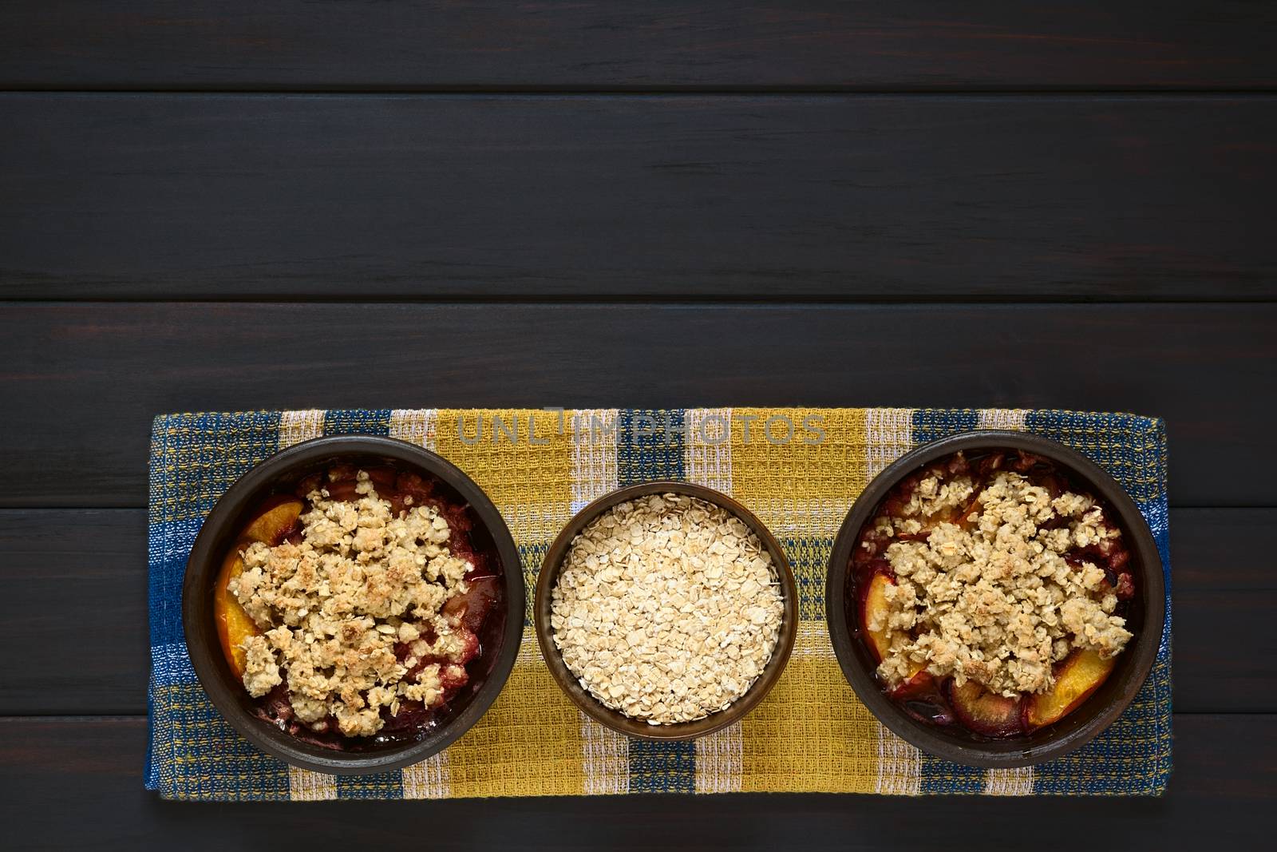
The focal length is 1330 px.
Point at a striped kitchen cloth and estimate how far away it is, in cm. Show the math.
Pixel: (544, 501)
Edges: (153, 600), (1165, 632)
Span in the image = sqrt((1165 - 153)^2 + (632 - 600)^2) = 1013 px
Physical span ≈ 46.2 cm
Distance = focal length * physical span / span in the image = 1330 * 46.2 / 1013 = 60.7 cm
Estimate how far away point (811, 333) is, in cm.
62.9
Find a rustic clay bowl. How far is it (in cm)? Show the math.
Pixel: (225, 538)
Edges: (187, 571), (521, 635)
Span in the image = sqrt((521 - 187)^2 + (635 - 571)^2) = 340 px
Physical span ≈ 13.8 cm
Distance = focal length * physical span / span in the image = 1330 * 13.8 / 340 = 54.0 cm
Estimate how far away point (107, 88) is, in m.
0.630
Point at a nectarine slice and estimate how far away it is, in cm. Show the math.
Pixel: (231, 615)
Edges: (227, 553), (236, 676)
Span in the image = sqrt((236 - 227)^2 + (676 - 553)^2) = 123 px
Physical span ≈ 5.1 cm
Distance = focal length * physical span / span in the image = 1330 * 5.1 / 123 = 55.1 cm
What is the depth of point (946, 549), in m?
0.540
